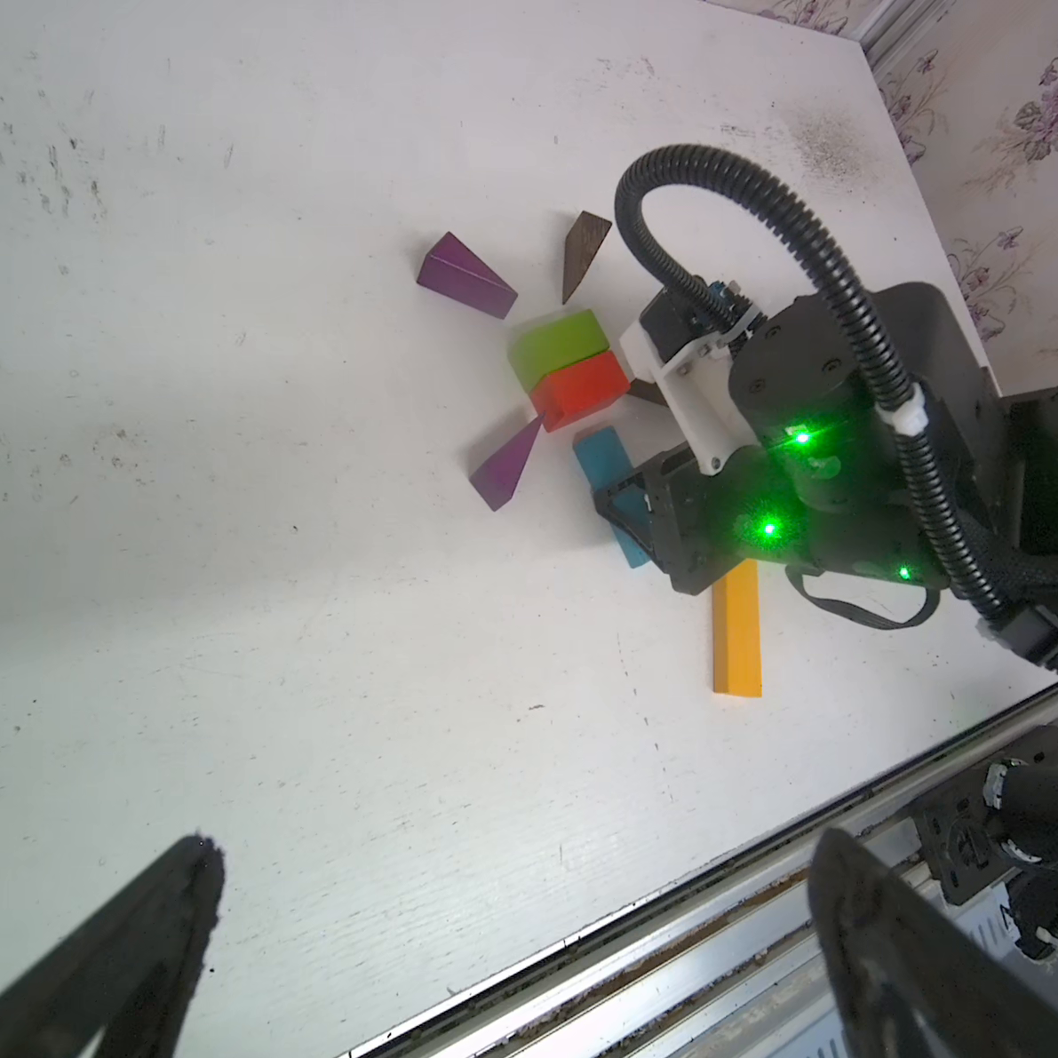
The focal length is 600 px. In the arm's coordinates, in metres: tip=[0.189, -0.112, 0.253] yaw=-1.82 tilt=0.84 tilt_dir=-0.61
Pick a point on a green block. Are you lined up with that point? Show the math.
Green block: pixel (564, 342)
Where the gripper would land if it went straight down: (346, 770)
Offset right in the picture ≈ 0.119 m
Offset up in the picture ≈ 0.250 m
Picture right, in the arm's axes = (cos(yaw), sin(yaw)) = (cos(-1.82), sin(-1.82)) = (-0.247, -0.969)
Picture up, in the arm's axes = (-sin(yaw), cos(yaw)) = (0.969, -0.247)
Move = offset right × picture right + offset up × picture up = 0.119 × (-0.247, -0.969) + 0.250 × (0.969, -0.247) = (0.213, -0.177) m
Goal = tip + move = (0.189, -0.112) + (0.213, -0.177) = (0.402, -0.289) m
Distance to move = √(0.213² + (-0.177)²) = 0.277 m
Lined up (within 0.02 m)? 0.277 ≥ 0.02, so no
